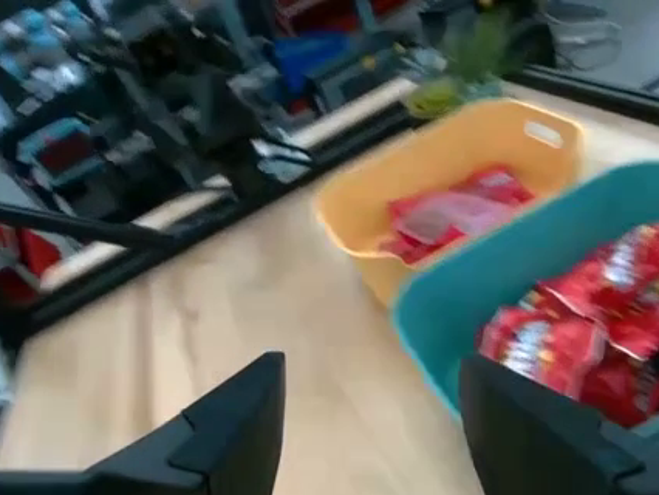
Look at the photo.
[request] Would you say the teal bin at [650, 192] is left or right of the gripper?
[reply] right
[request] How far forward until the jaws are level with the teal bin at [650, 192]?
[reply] approximately 22.6 centimeters
